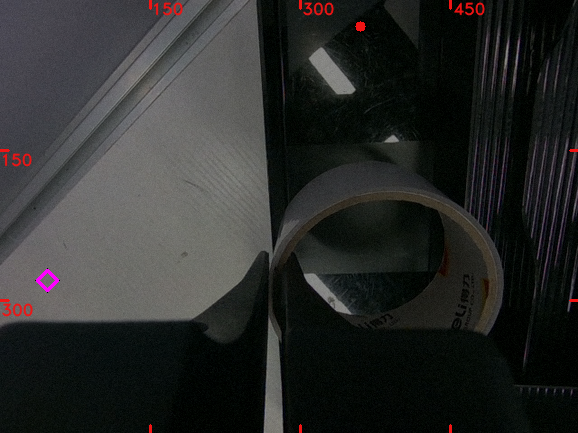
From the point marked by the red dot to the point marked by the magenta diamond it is 26.9 centimeters.
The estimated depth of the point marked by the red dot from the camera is 18.7 centimeters.
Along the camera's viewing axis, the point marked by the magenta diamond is 25.3 centimeters out.
